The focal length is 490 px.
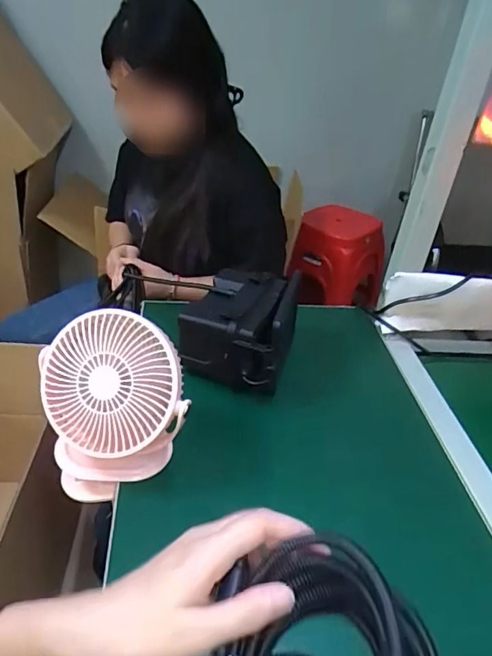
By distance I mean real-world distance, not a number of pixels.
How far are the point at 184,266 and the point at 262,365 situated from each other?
39.8 centimetres

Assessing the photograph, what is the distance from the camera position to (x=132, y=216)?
1.109 metres

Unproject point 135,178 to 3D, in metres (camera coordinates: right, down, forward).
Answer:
(-0.258, -0.350, 1.155)

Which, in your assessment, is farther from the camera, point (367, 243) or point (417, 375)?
point (367, 243)

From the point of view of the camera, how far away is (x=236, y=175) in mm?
877

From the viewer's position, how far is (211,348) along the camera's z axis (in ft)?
2.115

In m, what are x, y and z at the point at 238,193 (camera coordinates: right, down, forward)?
(-0.014, -0.241, 0.886)

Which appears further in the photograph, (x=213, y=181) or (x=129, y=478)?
(x=213, y=181)

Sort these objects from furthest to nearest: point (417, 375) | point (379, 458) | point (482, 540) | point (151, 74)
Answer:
point (151, 74) → point (417, 375) → point (379, 458) → point (482, 540)

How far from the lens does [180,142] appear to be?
112.4 centimetres

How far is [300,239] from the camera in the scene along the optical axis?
5.755 feet

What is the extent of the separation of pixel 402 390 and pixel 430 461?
0.105m

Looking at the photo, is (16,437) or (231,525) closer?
(231,525)

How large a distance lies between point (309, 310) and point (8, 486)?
101.4cm

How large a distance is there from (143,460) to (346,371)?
0.340 meters

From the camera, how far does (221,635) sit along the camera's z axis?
273 mm

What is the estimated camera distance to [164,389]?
50.1 centimetres

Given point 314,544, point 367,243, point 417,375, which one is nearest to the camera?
point 314,544

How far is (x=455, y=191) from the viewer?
5.782 feet

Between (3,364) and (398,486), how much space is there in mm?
918

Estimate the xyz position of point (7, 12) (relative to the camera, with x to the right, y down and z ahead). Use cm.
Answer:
(-82.4, -109.1, 171.1)

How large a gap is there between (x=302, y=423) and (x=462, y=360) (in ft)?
1.071

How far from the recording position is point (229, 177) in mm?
873
